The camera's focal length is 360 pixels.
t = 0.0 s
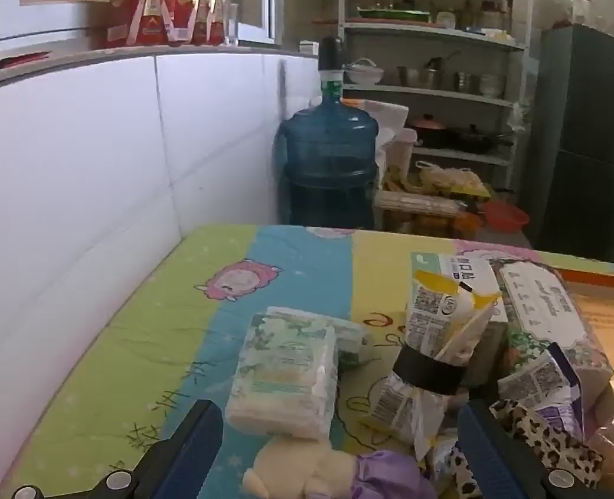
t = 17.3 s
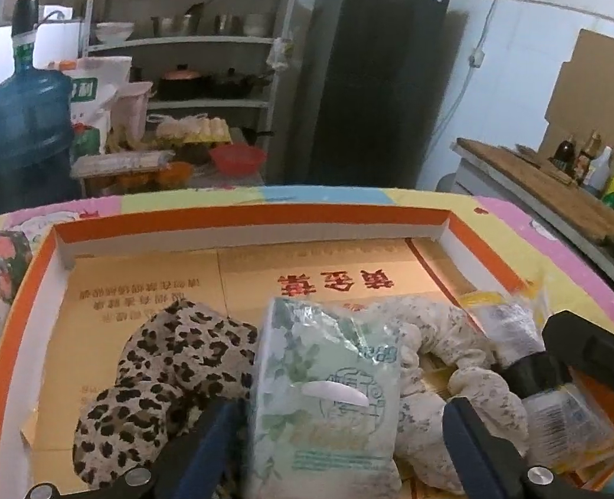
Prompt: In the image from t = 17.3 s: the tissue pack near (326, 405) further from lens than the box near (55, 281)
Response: No

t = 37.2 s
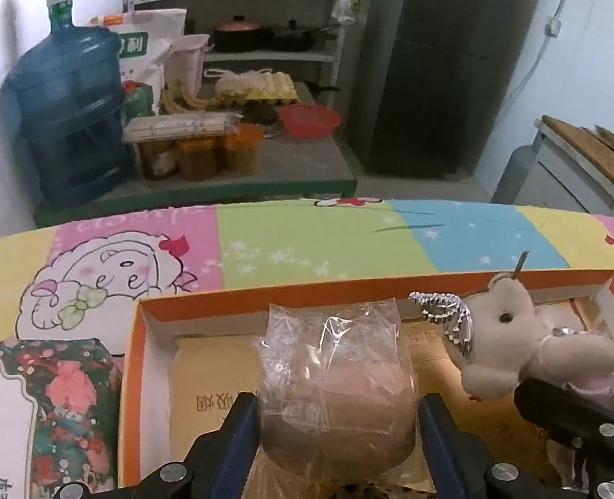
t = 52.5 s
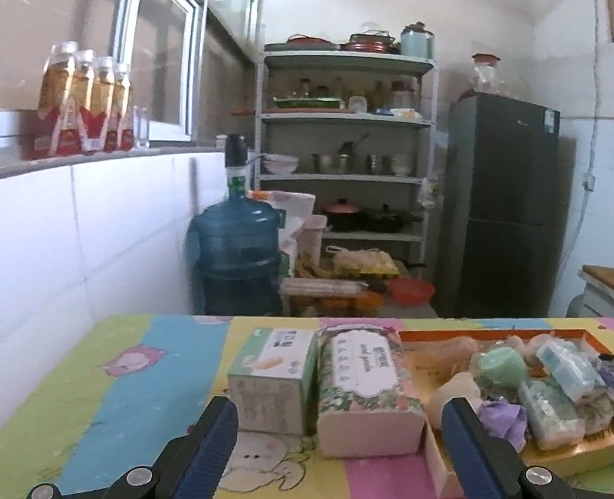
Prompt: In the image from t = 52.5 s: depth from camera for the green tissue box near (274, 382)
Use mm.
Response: 284 mm

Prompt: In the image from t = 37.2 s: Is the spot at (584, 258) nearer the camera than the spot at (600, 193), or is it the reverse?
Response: The spot at (584, 258)

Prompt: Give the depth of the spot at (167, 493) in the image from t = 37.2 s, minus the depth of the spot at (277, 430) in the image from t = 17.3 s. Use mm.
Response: -42 mm

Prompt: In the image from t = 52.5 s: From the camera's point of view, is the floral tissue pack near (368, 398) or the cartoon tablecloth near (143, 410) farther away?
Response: The cartoon tablecloth

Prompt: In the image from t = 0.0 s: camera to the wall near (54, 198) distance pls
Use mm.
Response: 280 mm

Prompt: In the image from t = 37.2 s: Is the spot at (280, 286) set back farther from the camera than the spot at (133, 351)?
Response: Yes

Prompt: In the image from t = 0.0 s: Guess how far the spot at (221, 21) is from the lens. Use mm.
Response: 546 mm

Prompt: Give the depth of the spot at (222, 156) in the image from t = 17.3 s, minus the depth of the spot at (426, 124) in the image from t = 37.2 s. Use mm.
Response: -621 mm

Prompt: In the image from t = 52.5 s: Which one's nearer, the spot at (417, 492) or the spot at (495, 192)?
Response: The spot at (417, 492)

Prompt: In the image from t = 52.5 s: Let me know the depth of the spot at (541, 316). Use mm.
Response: 2006 mm

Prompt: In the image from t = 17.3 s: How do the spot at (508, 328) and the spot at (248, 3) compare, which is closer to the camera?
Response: The spot at (508, 328)

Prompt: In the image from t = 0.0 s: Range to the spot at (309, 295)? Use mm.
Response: 358 mm

